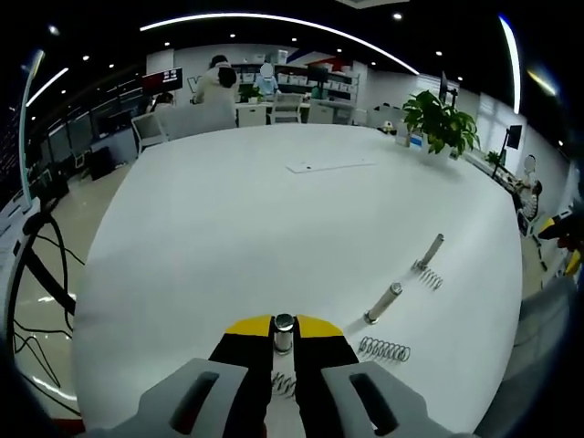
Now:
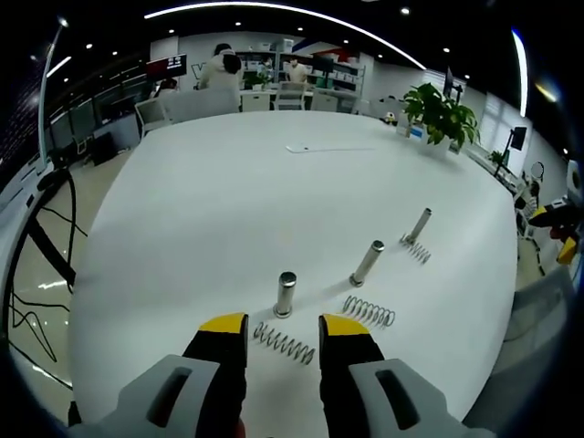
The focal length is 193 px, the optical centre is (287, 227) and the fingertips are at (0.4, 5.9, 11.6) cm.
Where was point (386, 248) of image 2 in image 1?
[403, 287]
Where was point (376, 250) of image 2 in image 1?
[394, 292]
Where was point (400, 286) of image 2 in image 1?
[413, 319]
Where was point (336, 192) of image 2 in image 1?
[343, 217]
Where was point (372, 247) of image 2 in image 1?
[390, 289]
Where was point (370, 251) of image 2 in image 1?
[387, 293]
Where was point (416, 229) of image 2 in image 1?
[428, 255]
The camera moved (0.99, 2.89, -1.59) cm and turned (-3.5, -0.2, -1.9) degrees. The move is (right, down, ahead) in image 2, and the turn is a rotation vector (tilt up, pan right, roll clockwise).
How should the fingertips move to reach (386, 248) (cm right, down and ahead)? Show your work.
Same point in image 1: (403, 287)
Lens distortion: too large to triangulate
Estimated depth: about 22.9 cm
Right of the camera: about 13.1 cm
Down from the camera: about 2.7 cm
From the fingertips = (right, down, depth) - fingertips = (13.1, 2.7, 22.9) - (0.4, 5.9, 11.6) = (12.7, -3.2, 11.3) cm
Between the fingers? no
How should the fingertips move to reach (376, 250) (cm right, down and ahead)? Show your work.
Same point in image 1: (394, 292)
Lens distortion: too large to triangulate
Estimated depth: about 15.1 cm
Right of the camera: about 7.6 cm
Down from the camera: about 1.9 cm
From the fingertips = (right, down, depth) - fingertips = (7.6, 1.9, 15.1) - (0.4, 5.9, 11.6) = (7.2, -4.0, 3.5) cm
Between the fingers? no
